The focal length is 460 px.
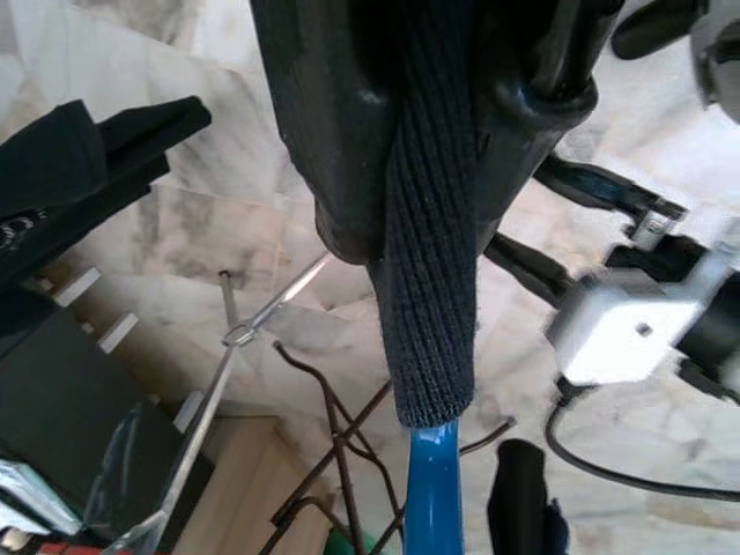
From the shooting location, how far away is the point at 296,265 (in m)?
1.171

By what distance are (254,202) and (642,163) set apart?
810mm

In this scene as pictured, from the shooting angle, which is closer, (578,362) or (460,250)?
(460,250)

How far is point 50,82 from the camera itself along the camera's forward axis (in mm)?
1019

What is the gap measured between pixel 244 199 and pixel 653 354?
3.279 ft

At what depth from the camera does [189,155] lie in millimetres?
1046

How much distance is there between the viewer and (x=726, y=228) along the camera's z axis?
88.0 cm

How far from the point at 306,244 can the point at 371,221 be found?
1063mm

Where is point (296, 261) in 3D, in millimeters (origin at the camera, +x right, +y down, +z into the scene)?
(-182, -61, 1165)

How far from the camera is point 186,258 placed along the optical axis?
1249 millimetres

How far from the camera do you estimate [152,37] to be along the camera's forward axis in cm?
90.7

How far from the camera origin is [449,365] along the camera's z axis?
7.1 cm

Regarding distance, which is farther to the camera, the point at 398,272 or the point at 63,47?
the point at 63,47

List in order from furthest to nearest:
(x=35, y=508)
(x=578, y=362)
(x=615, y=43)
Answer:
(x=35, y=508), (x=615, y=43), (x=578, y=362)

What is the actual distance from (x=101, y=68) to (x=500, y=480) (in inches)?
45.74

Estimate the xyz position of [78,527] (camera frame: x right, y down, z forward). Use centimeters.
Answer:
(-72.4, 60.3, 113.9)

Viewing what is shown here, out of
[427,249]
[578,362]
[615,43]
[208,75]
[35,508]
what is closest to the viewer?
[427,249]

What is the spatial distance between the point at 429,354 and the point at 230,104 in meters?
1.006

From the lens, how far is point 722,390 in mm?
227

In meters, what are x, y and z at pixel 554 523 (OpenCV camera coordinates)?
(0.317, 0.405, 0.780)

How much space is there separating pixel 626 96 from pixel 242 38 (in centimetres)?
70.3

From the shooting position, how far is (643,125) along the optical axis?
80.3 cm
